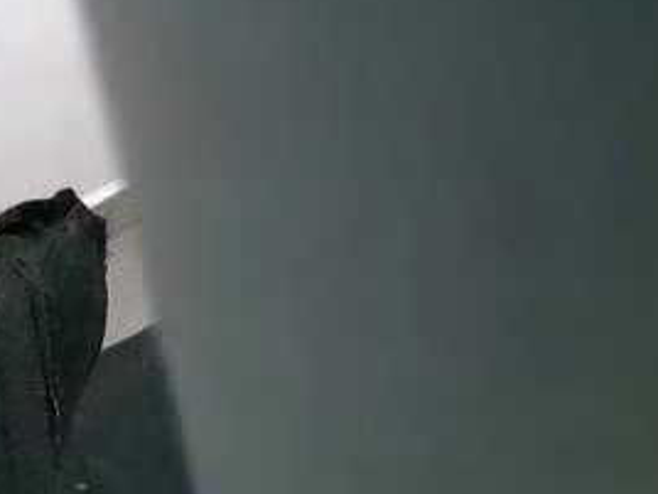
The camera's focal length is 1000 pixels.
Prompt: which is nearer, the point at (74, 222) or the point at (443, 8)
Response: the point at (443, 8)

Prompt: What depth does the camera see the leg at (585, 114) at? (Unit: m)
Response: 0.043 m

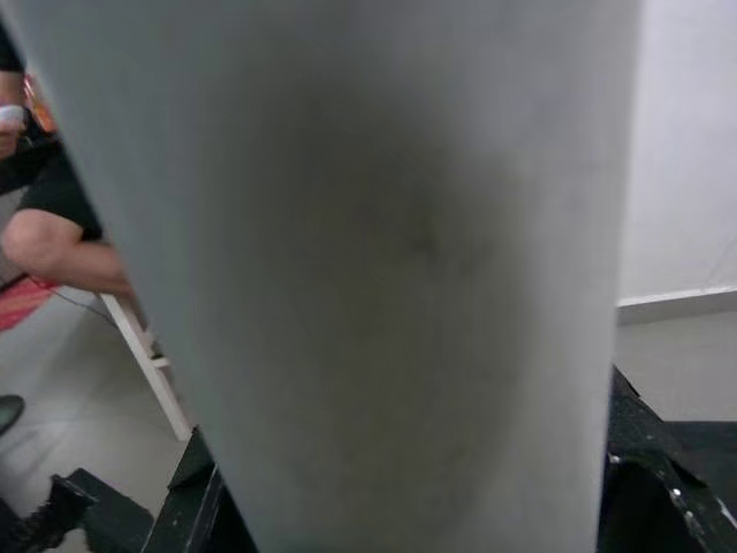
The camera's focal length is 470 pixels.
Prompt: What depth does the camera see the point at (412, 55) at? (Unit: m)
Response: 0.040 m

